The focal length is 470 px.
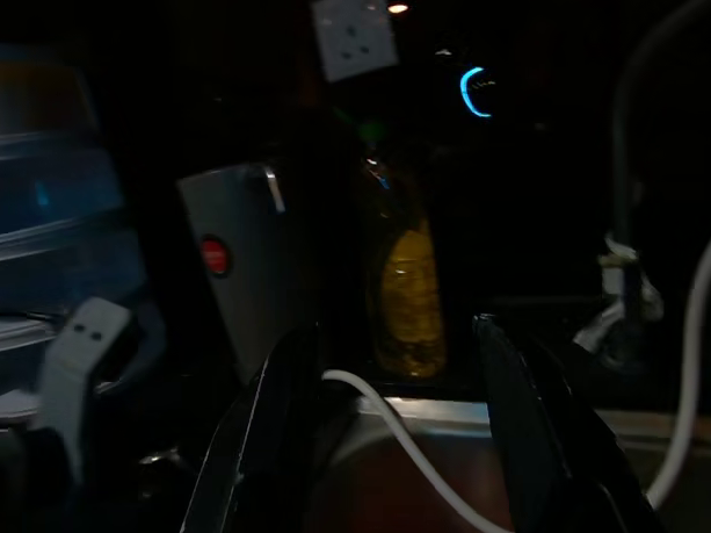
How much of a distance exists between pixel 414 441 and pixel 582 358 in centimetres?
17.8

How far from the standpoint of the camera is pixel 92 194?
22.12 inches

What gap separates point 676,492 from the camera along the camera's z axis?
361 mm

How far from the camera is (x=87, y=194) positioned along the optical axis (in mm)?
558

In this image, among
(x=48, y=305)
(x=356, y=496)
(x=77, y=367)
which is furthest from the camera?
(x=48, y=305)

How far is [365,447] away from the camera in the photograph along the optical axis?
17.19 inches

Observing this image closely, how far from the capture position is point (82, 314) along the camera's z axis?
30.8cm

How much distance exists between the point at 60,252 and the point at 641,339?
0.585 metres

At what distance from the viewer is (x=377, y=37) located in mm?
460

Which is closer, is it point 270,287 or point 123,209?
point 270,287

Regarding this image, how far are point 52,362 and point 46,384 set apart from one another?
0.015m

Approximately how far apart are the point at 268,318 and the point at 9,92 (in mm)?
361

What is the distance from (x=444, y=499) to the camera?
42.9 cm

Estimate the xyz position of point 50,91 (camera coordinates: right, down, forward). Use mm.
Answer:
(-340, -195, 521)

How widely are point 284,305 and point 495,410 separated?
0.390 m

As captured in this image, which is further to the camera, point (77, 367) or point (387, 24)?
point (387, 24)

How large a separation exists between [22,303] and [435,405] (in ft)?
1.510

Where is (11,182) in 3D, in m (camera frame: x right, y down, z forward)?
(-0.362, -0.088, 0.493)

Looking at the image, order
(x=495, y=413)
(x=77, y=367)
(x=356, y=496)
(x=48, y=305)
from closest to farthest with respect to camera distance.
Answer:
(x=495, y=413)
(x=77, y=367)
(x=356, y=496)
(x=48, y=305)

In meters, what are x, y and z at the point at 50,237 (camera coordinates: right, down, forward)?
(-0.336, -0.032, 0.516)

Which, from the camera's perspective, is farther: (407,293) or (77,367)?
(407,293)

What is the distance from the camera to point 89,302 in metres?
0.311

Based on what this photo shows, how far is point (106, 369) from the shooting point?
0.300 m
